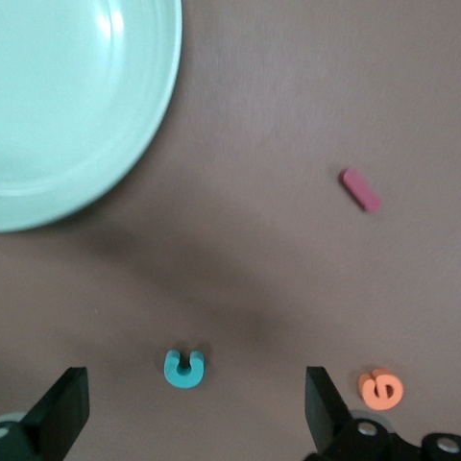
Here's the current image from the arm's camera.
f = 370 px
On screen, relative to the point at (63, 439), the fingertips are higher.
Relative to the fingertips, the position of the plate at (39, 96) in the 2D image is higher.
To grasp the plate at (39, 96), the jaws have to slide left.
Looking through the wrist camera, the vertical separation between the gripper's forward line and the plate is 0.132m up.
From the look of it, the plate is 0.195m from the camera.
